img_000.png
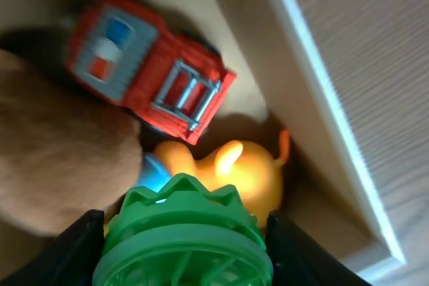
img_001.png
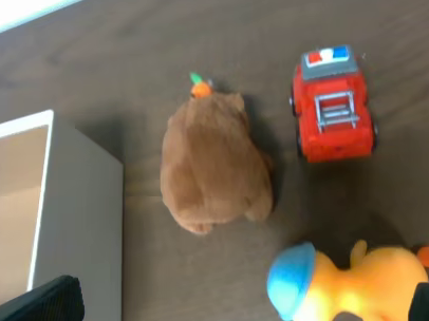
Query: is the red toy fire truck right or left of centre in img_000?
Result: left
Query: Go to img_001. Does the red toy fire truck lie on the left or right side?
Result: right
